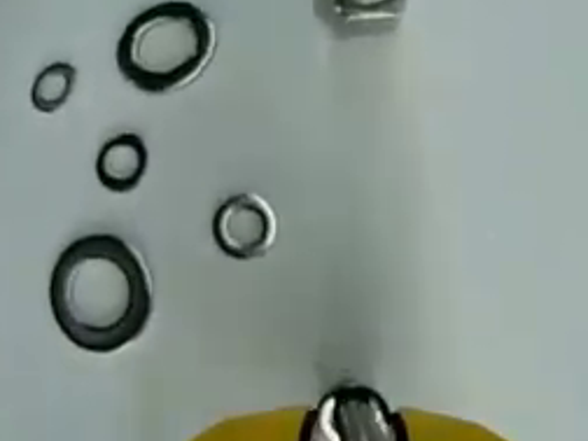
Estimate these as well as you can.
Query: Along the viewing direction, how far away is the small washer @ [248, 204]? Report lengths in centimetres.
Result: 14.7 cm.
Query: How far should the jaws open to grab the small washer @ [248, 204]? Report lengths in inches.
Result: 0.7 in.
